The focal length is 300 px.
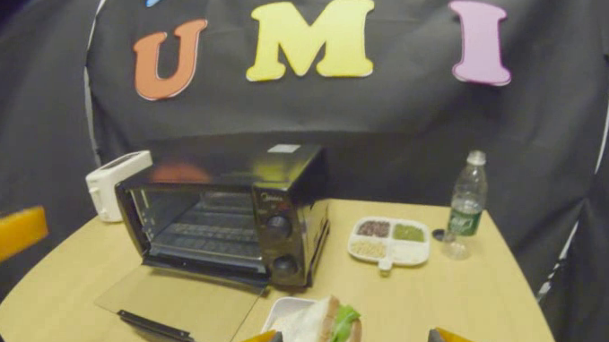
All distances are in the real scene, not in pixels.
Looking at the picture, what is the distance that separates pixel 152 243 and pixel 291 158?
334 millimetres

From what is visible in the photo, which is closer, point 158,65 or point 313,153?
point 313,153

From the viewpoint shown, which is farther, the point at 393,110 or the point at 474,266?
the point at 393,110

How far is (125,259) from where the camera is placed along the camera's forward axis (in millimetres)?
537

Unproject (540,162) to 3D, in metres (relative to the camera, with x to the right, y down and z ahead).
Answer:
(0.649, -0.065, 0.612)

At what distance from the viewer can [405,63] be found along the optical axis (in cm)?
66.3

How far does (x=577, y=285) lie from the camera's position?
1.712 feet

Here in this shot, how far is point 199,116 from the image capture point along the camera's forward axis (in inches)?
33.92

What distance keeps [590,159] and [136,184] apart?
1.145 m

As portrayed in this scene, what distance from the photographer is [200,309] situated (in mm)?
389

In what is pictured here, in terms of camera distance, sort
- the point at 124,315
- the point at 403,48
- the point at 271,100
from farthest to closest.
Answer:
the point at 271,100 > the point at 403,48 > the point at 124,315

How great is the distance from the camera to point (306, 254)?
1.342ft

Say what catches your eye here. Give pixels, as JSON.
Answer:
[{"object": "sandwich", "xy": [317, 338]}]

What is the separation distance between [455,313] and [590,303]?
63.5 centimetres

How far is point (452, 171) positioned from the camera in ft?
2.309

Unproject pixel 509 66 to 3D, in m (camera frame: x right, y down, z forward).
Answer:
(0.509, -0.352, 0.573)

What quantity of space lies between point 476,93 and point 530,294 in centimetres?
56.0

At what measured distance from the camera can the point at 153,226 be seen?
0.512m
